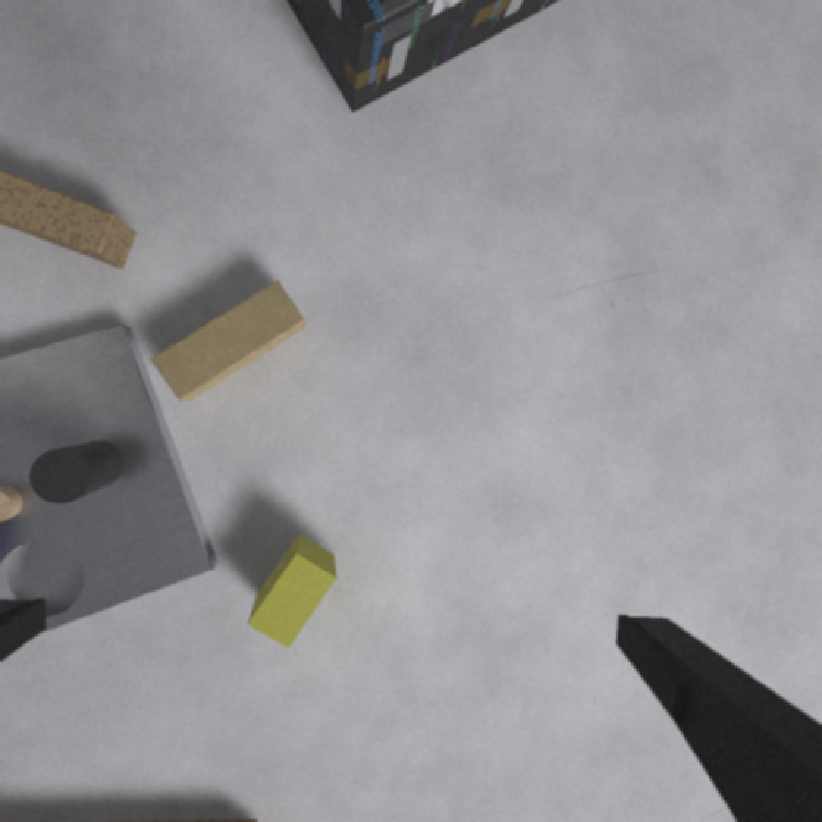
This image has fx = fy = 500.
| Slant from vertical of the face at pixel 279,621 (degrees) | 90 |
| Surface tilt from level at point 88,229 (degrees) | 0 |
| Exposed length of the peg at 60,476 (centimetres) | 3.1 |
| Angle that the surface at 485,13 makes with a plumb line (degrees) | 0 |
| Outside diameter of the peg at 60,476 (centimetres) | 1.9 |
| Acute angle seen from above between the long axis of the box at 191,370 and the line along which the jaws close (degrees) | 36 |
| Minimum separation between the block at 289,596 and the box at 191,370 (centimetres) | 7.6 |
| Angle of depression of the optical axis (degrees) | 79 |
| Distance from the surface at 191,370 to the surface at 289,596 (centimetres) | 9.8 |
